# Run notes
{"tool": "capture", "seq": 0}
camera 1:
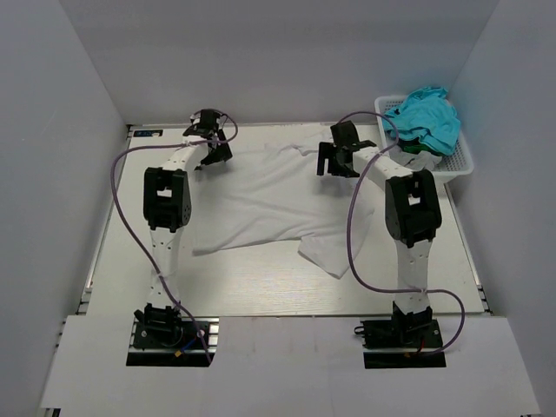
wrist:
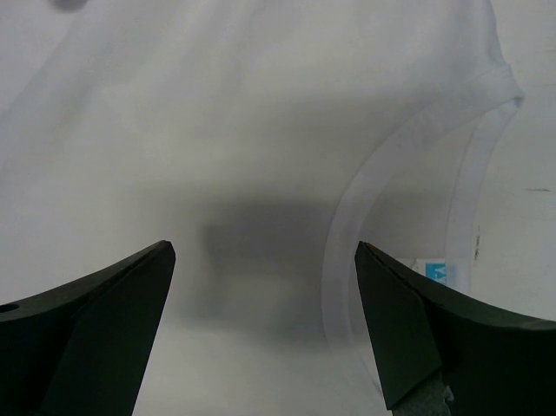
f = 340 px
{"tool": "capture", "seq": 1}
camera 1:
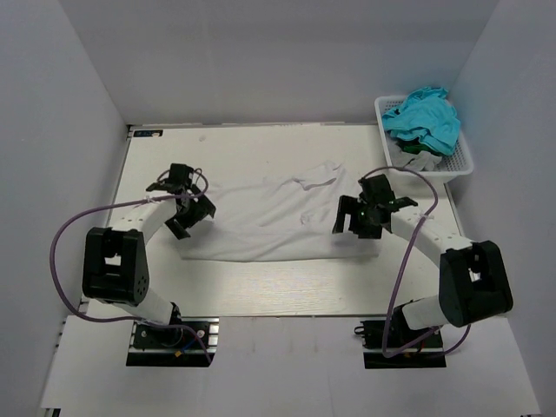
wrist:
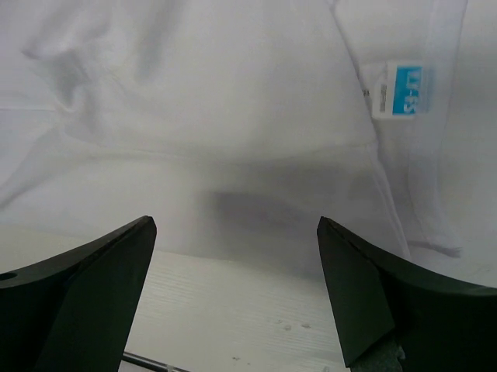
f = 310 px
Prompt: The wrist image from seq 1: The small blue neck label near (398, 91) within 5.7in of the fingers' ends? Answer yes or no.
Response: yes

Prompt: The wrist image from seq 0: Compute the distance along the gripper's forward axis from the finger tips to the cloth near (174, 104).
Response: about 2.4in

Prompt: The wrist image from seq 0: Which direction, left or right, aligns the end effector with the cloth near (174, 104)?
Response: left

